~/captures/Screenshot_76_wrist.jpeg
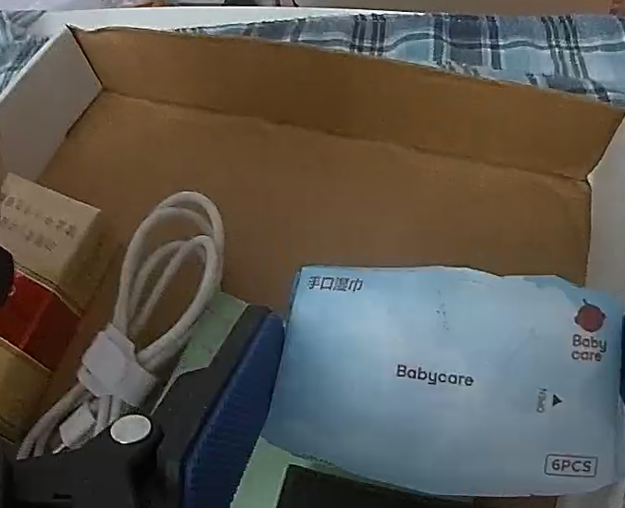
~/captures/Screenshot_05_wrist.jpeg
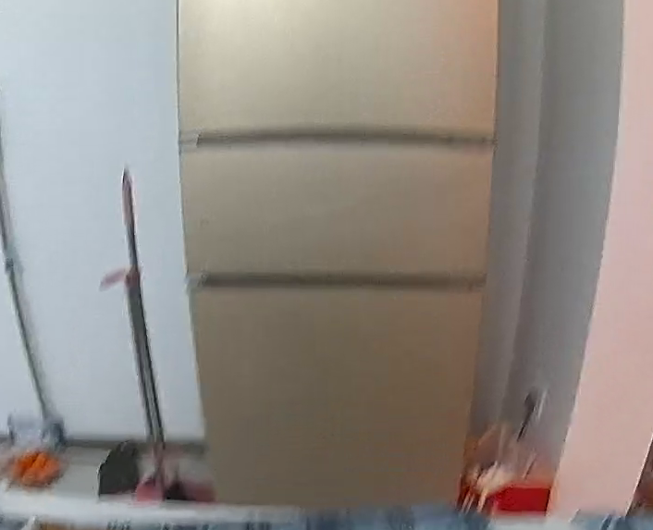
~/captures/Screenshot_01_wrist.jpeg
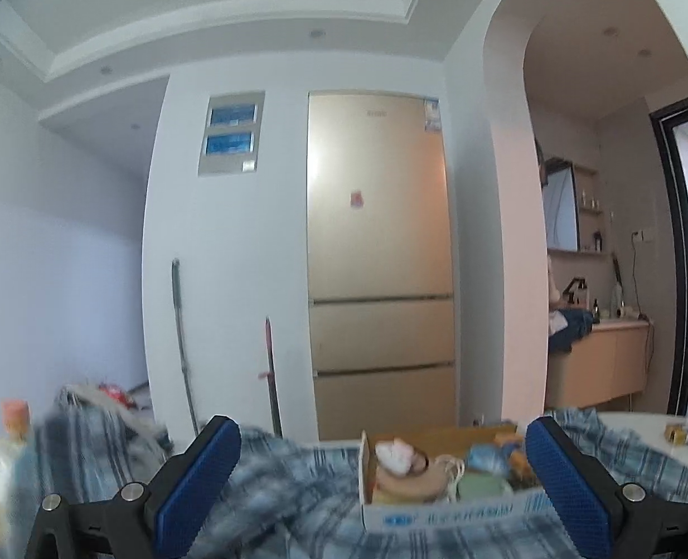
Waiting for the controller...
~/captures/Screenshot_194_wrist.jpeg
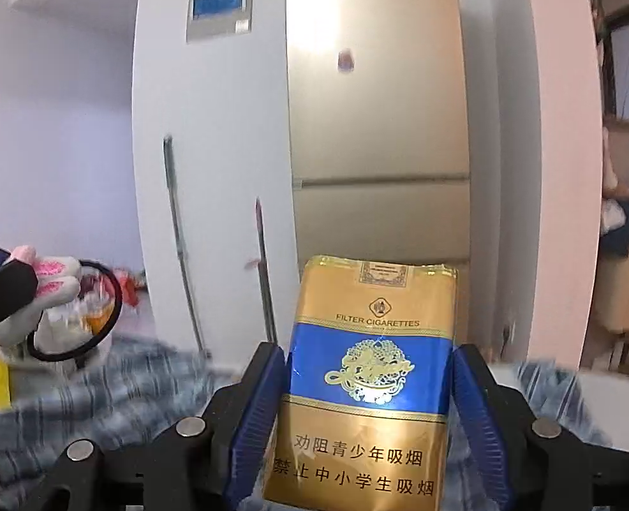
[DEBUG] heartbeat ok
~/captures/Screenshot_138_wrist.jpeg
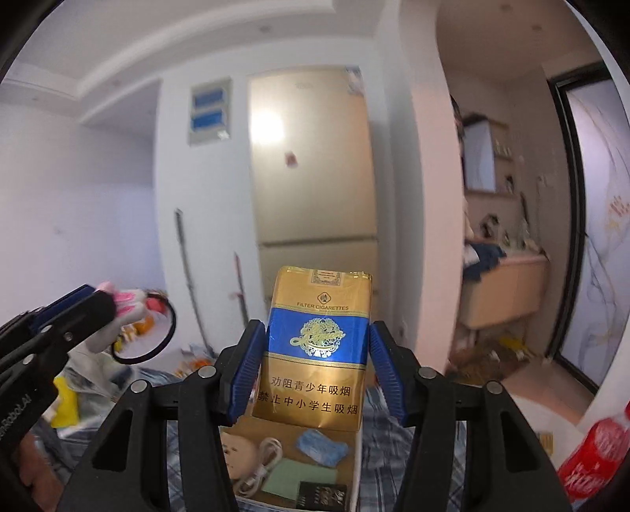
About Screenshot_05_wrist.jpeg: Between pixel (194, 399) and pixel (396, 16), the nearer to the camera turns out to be pixel (396, 16).
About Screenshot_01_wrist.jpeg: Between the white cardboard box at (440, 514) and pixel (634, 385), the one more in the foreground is the white cardboard box at (440, 514).
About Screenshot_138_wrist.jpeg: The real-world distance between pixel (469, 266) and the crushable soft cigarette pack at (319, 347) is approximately 130.2 cm.
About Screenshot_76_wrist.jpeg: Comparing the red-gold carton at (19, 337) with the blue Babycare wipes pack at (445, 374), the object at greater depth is the red-gold carton.
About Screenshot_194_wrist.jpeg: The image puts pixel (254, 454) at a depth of 8.4 cm.
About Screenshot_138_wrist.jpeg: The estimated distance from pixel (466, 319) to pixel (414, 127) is 112.4 cm.
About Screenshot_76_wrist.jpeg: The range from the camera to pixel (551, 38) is 24.8 cm.
